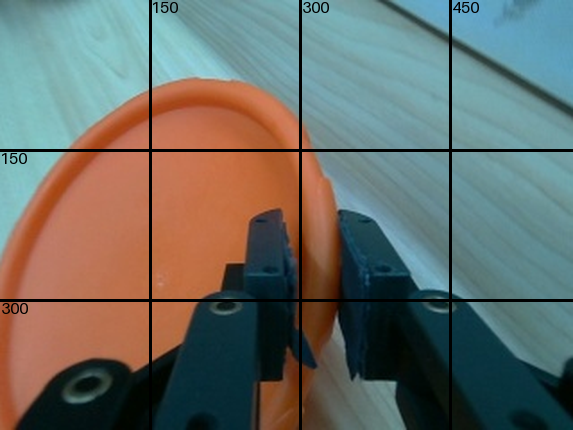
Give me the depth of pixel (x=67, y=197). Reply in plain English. Roughly 17.4 centimetres.
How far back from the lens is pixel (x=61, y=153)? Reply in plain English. Around 20.3 centimetres.
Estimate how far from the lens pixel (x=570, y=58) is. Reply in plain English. The camera is 13.7 centimetres from pixel (x=570, y=58).
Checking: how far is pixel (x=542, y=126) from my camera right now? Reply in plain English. Roughly 15.3 centimetres.
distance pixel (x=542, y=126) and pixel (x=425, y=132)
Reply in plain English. It's about 4.3 centimetres.
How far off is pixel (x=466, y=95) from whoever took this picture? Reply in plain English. Depth: 16.8 centimetres.
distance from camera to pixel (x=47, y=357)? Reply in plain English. Pixel (x=47, y=357) sits about 13.5 centimetres away.
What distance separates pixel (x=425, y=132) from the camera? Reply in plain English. About 16.3 centimetres.
